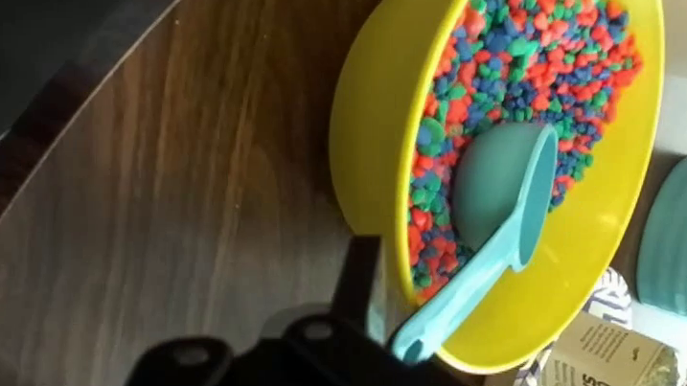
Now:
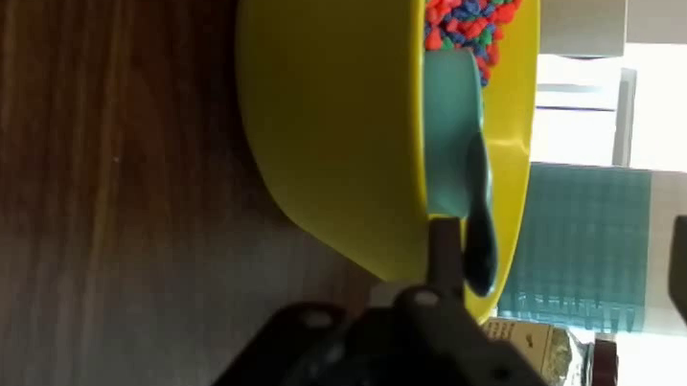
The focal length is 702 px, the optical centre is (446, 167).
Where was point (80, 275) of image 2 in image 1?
[206, 282]
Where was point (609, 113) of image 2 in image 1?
out of view
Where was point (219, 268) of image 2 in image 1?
[323, 273]
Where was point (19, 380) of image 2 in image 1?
[160, 344]
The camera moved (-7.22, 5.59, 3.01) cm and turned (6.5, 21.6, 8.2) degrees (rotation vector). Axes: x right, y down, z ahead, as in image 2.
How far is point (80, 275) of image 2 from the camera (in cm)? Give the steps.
Same point in image 1: (206, 282)
Lens distortion: small
Corrected for the turn = (206, 282) rotated by (-6.5, -21.6, -8.2) degrees = (-134, 471)
Parallax in x = -134 - 80 = -214 px
Pixels from centre = -134 - 446 = -580 px
Depth = (focal length * move right - pixels from centre * move ahead) / parallax = (702 * (-7.22) - (-580) * 3.01) / (-214) = (-5068.44 - (-1745.8)) / (-214) = -3322.64 / (-214) = 15.5 cm
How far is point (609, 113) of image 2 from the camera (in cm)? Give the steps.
Same point in image 1: out of view, so can't triangulate
Estimated depth ≈ 162.5 cm
